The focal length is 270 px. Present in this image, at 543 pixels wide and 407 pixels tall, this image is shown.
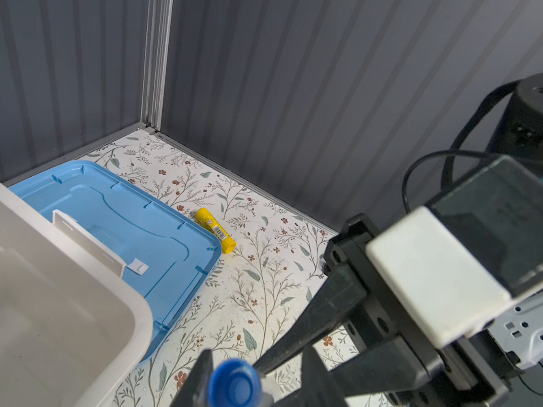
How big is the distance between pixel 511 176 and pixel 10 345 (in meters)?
0.447

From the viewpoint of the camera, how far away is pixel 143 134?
66.5 cm

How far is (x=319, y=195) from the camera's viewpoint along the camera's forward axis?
0.711m

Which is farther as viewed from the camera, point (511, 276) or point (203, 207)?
point (203, 207)

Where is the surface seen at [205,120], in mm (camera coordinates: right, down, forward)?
(-176, -204, 713)

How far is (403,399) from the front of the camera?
154 millimetres

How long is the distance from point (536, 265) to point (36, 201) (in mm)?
569

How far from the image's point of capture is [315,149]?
657 millimetres

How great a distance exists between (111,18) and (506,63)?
0.712 meters

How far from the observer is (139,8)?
22.22 inches

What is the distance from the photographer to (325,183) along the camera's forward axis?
0.691 m

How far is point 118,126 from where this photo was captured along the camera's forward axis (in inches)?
26.21

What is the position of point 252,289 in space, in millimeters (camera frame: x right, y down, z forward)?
(-35, 139, 467)

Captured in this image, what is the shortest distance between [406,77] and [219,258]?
1.536 feet

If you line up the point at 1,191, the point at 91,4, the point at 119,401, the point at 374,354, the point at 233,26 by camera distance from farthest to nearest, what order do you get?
the point at 233,26
the point at 91,4
the point at 119,401
the point at 1,191
the point at 374,354

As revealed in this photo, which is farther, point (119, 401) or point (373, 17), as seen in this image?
point (373, 17)

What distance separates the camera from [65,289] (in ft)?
0.780
